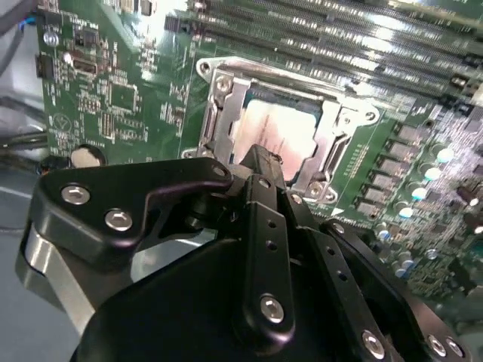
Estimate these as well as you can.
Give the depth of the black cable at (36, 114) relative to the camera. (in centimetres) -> 20.8cm
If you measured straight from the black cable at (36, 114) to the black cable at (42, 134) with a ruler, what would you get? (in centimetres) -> 1.4cm
